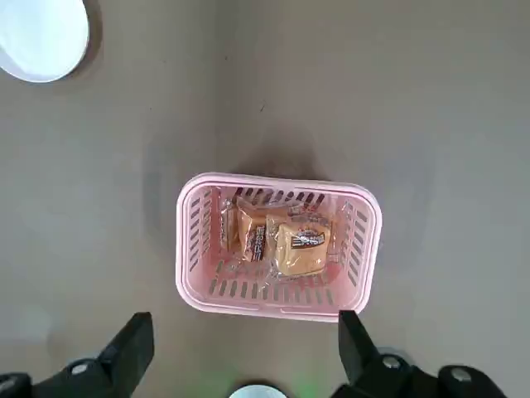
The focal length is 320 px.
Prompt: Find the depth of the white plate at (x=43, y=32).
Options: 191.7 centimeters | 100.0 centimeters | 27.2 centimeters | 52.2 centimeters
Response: 52.2 centimeters

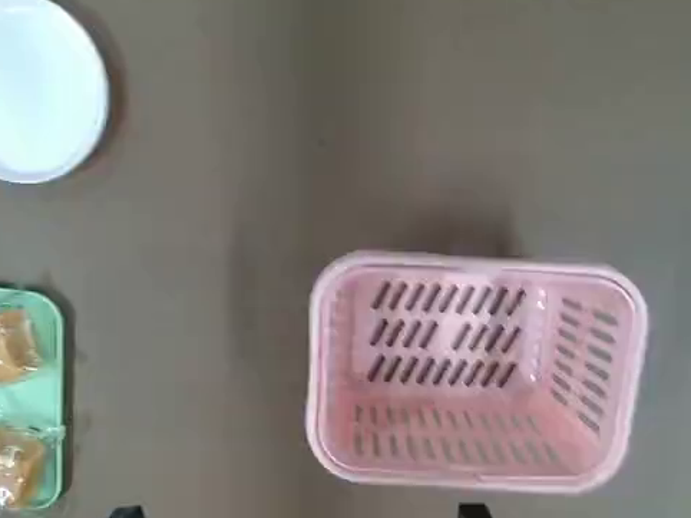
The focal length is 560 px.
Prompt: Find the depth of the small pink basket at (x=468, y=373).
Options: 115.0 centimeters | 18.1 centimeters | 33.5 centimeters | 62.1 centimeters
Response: 62.1 centimeters

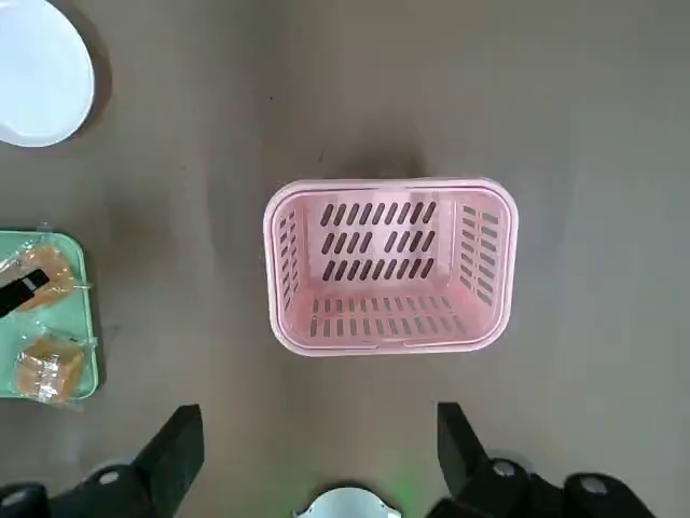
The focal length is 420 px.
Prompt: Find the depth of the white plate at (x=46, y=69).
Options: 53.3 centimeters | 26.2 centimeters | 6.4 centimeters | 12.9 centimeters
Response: 53.3 centimeters

